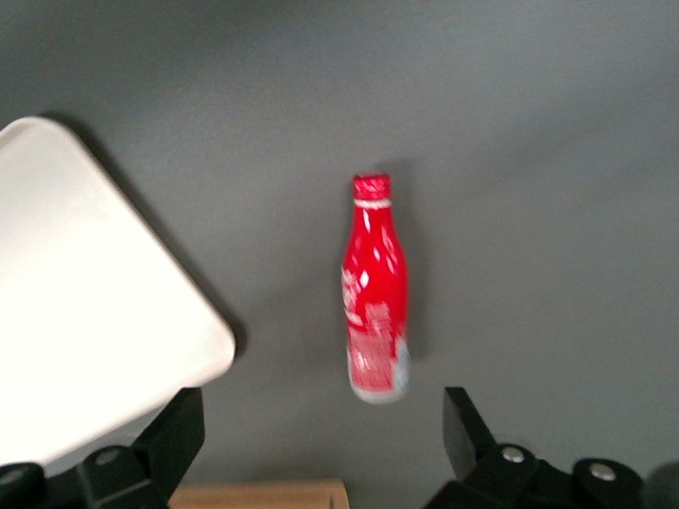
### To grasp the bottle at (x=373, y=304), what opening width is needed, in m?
0.050 metres.

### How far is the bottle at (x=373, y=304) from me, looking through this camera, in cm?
30.0 centimetres.

